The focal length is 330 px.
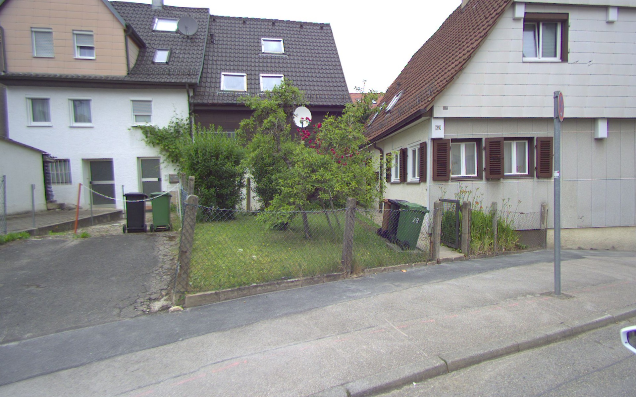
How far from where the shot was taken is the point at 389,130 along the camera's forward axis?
36.5 feet

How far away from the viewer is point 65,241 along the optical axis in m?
5.91

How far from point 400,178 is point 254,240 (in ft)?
19.7

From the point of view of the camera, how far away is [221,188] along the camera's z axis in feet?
29.9

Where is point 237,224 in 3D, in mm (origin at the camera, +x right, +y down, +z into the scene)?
(-2162, 582, 8500)

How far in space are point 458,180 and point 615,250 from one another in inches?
178

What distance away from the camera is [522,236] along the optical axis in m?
8.90

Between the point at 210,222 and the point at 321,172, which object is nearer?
the point at 321,172

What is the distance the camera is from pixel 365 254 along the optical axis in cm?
610

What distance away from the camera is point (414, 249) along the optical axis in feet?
21.5

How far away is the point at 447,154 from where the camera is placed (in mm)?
8810

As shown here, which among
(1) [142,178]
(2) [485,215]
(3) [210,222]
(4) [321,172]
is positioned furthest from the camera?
(1) [142,178]

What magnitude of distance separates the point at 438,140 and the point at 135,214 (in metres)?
7.71

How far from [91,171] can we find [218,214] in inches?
321

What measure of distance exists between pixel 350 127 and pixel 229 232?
134 inches

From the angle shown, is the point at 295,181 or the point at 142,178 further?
the point at 142,178

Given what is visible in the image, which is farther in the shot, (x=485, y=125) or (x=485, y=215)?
(x=485, y=125)

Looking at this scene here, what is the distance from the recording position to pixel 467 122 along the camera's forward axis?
8.68 meters

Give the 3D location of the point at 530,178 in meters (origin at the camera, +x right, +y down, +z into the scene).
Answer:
(5.66, -0.59, 8.80)

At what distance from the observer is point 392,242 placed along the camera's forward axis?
6.57 m

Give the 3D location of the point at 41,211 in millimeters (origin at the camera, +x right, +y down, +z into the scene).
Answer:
(-8326, 297, 9743)

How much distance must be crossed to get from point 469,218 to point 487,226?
69 cm

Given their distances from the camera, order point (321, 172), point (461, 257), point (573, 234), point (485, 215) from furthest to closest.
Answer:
point (573, 234)
point (485, 215)
point (461, 257)
point (321, 172)
